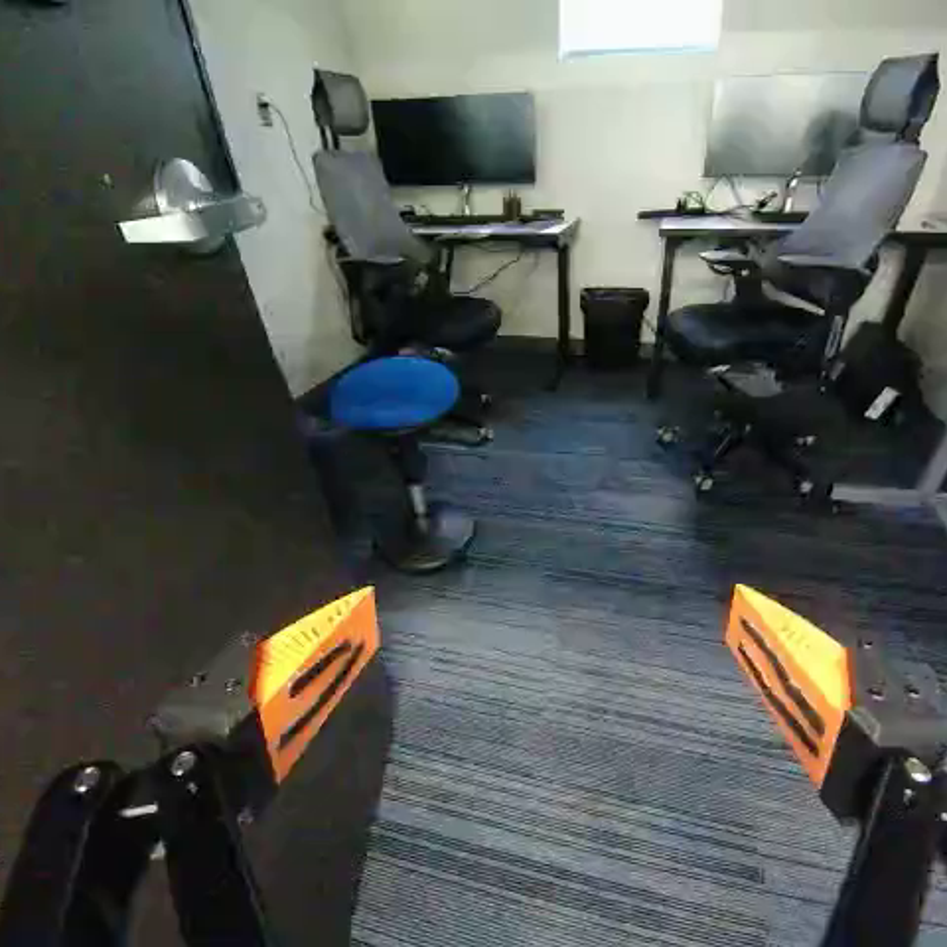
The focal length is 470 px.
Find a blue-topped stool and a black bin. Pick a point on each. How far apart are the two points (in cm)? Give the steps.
Blue-topped stool: at (395, 395), depth ≈ 113.6 cm
Black bin: at (614, 324), depth ≈ 256.3 cm
Offset across the image ≈ 101.2 cm
Depth offset = 256.3 − 113.6 = 142.7 cm
Straight-line distance = √(offset across the image² + depth offset²) = √(101.2² + 142.7²) = 174.9 cm
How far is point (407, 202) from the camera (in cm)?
265.1
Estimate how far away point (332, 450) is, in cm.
201.4
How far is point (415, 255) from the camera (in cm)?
191.2
